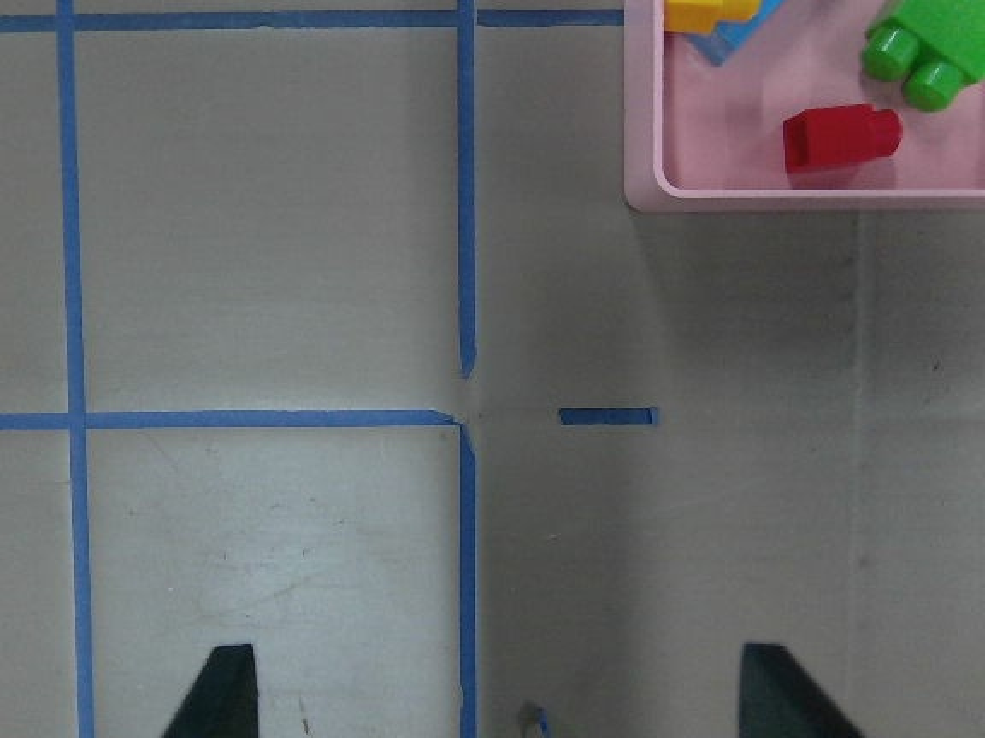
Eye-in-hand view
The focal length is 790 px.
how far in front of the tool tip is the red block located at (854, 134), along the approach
About 30.4 cm.
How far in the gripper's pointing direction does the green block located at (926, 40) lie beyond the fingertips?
I'd say 30.4 cm.
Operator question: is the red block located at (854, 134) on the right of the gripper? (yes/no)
Yes.
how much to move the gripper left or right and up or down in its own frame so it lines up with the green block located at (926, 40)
You'd move 25.3 cm right and 20.9 cm up.
